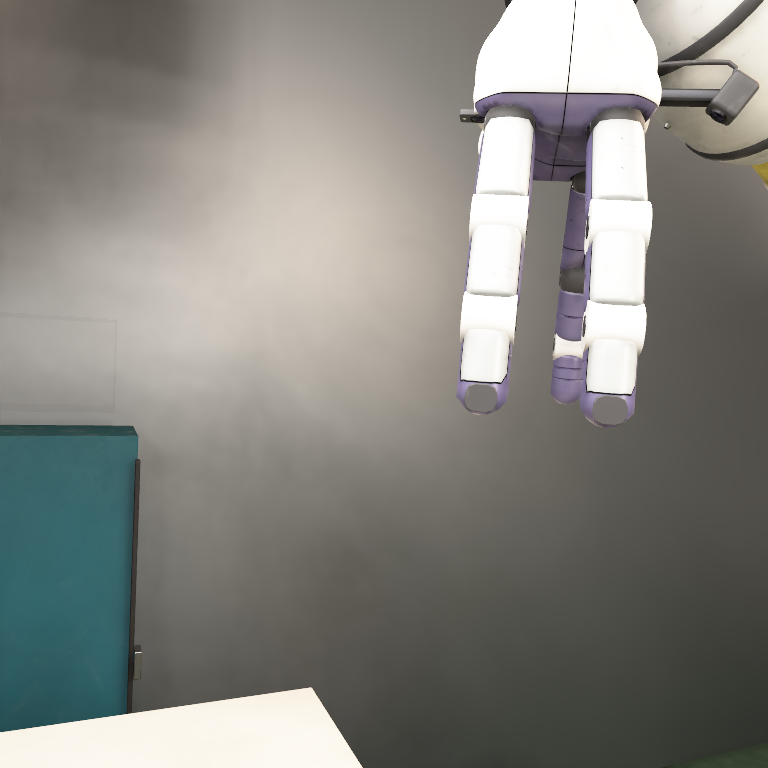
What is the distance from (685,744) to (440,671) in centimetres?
108.5

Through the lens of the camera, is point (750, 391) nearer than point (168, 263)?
No

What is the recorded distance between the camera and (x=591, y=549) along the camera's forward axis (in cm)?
226.6

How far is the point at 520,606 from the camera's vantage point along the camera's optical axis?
2167mm

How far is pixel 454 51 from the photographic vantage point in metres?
1.997

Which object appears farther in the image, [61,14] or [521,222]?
[61,14]

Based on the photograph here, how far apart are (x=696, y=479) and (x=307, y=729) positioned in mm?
1997

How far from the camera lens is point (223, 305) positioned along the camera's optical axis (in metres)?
1.774

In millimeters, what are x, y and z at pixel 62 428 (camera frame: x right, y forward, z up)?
(-735, 1571, -102)

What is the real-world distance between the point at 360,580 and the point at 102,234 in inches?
45.05

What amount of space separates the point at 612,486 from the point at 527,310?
670 millimetres

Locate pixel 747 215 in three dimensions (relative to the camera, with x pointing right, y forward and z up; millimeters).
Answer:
(1309, 2472, 607)

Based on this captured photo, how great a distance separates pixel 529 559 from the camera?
85.55 inches

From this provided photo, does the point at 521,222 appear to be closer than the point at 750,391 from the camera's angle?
Yes

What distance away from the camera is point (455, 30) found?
6.545ft

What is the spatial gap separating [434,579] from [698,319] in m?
1.298

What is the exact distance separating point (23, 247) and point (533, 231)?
1.413 metres

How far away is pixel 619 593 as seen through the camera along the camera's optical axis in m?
2.319

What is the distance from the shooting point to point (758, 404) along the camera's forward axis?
99.77 inches

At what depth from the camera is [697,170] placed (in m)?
2.372

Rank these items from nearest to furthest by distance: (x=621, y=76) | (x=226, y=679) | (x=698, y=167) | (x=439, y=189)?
1. (x=621, y=76)
2. (x=226, y=679)
3. (x=439, y=189)
4. (x=698, y=167)

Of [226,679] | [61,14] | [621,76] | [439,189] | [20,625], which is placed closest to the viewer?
[621,76]

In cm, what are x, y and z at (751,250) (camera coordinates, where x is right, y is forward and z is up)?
(133.1, 248.7, 48.4)
